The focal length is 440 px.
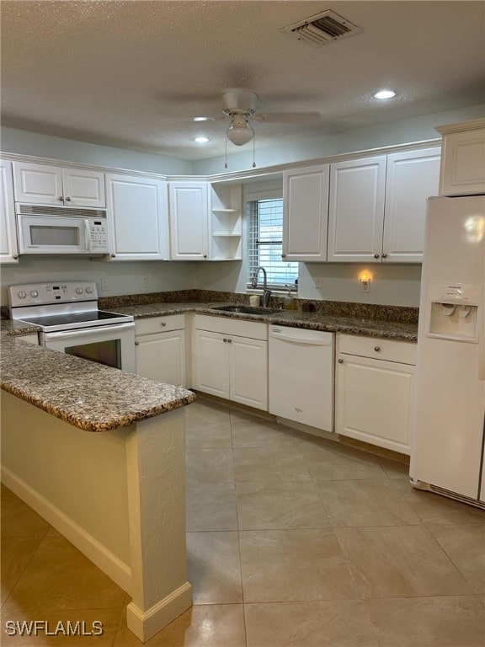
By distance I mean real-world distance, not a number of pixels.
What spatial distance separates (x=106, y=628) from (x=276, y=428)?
7.04ft

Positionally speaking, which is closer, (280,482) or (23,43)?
(23,43)

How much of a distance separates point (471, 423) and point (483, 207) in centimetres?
116

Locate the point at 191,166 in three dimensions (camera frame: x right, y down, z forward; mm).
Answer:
(-566, -1745, 4914)

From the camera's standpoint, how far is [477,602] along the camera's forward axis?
1.84 meters

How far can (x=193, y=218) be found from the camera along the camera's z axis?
4.41 meters

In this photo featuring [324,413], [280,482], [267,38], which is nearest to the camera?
[267,38]

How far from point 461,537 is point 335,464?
0.93m

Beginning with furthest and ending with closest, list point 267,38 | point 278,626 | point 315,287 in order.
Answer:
point 315,287
point 267,38
point 278,626

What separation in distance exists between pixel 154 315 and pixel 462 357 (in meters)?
2.57

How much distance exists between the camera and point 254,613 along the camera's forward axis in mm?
1779

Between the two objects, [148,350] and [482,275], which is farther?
[148,350]

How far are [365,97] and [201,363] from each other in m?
2.60

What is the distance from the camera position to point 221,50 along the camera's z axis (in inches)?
84.8

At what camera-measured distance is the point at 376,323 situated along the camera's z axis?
3.32 metres

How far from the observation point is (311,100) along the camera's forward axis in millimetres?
2893

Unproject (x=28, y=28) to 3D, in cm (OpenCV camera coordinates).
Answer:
(-94, -129, 194)

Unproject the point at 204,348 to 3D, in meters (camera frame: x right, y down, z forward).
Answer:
(-0.36, 0.24, 4.20)

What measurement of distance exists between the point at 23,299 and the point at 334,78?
2814 millimetres

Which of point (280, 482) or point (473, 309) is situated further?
point (280, 482)

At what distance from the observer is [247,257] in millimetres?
4574

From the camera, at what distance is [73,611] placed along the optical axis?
178 cm

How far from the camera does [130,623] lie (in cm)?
169
